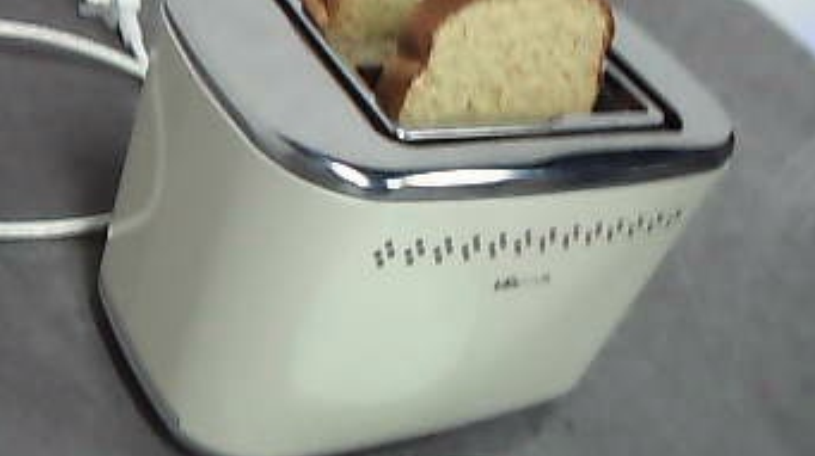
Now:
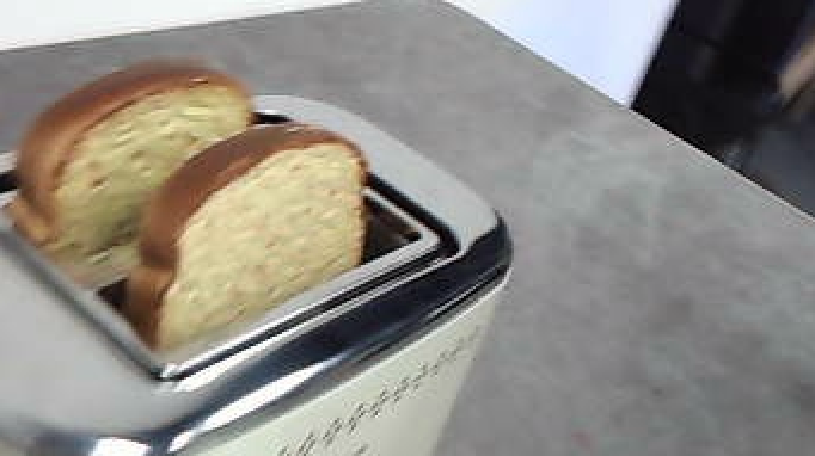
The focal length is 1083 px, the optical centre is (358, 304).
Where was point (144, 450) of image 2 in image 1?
[364, 180]
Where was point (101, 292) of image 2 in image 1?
[360, 71]
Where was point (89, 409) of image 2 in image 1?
[330, 139]
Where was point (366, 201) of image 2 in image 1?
[606, 73]
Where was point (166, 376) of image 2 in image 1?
[396, 138]
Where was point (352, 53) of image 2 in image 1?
[637, 18]
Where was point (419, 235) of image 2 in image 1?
[646, 109]
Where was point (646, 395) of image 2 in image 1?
out of view
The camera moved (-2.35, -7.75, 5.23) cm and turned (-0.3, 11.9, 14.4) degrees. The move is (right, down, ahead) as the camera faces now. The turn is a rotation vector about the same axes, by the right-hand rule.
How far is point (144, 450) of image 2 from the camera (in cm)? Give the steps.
Same point in image 1: (364, 180)
Lens distortion: small
Without the rotation = (364, 180) rotated by (0.3, -11.9, -14.4) degrees = (105, 202)
Shift in y = 202 - 450 = -248 px
Pixels from centre = 202 - 304 = -102 px
Depth = (focal length · move down - pixels from centre · move ahead) / shift = (1083 · (-7.75) - (-102) · 5.23) / (-248) = (-8393.25 - (-533.46)) / (-248) = -7859.79 / (-248) = 31.7 cm
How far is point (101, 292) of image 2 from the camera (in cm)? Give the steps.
Same point in image 1: (360, 71)
Lens distortion: small
Without the rotation = (360, 71) rotated by (0.3, -11.9, -14.4) degrees = (73, 94)
Shift in y = 94 - 292 = -198 px
Pixels from centre = 94 - 304 = -210 px
Depth = (focal length · move down - pixels from centre · move ahead) / shift = (1083 · (-7.75) - (-210) · 5.23) / (-198) = (-8393.25 - (-1098.3)) / (-198) = -7294.95 / (-198) = 36.8 cm
